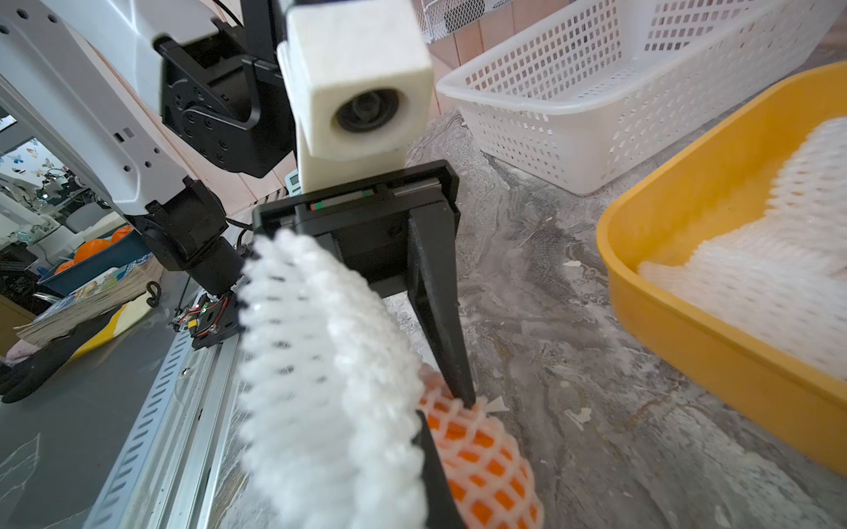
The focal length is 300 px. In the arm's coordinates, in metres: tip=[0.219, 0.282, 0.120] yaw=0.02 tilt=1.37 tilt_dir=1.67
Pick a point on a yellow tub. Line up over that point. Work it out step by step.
Yellow tub: pixel (688, 357)
Spot straight below the gripper: (480, 519)
Error right in the image: about 0.123 m
Error up in the image: about 0.049 m
Image right, in the arm's axes = (cos(yaw), sin(yaw)) = (cos(0.02), sin(0.02)) = (1.000, 0.020)
Image up, in the arm's axes = (-sin(yaw), cos(yaw)) = (-0.020, 1.000)
Move = error right * image right + error up * image up = 0.123 * (1.000, 0.020) + 0.049 * (-0.020, 1.000) = (0.122, 0.051) m
New position = tip + move = (0.219, 0.282) + (0.122, 0.051) = (0.341, 0.333) m
Distance to move = sqrt(0.122^2 + 0.051^2) = 0.132 m
Lined up before the move (within 0.02 m)? 0.132 >= 0.02, so no
